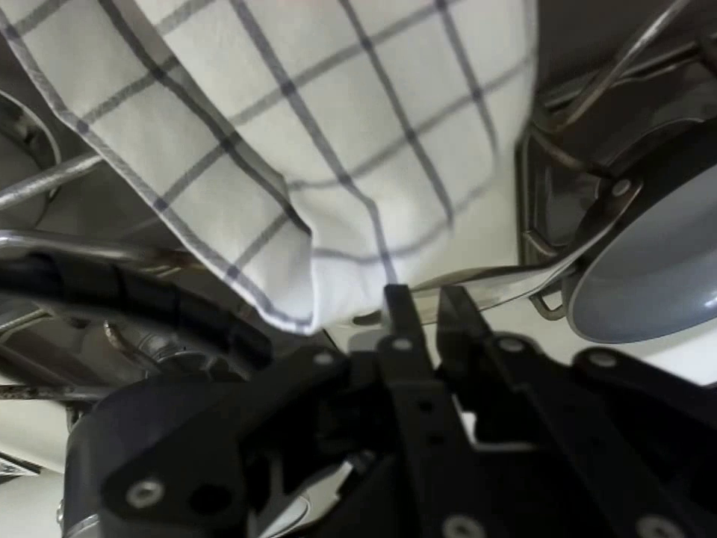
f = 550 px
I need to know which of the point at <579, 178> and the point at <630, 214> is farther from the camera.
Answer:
The point at <579, 178>
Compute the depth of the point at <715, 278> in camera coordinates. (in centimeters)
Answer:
44.2 centimetres
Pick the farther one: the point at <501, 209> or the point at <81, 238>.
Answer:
The point at <501, 209>
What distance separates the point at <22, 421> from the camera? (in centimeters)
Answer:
44.3 centimetres
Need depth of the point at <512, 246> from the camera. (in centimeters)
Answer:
42.8 centimetres
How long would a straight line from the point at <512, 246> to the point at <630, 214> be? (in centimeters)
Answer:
12.6 centimetres
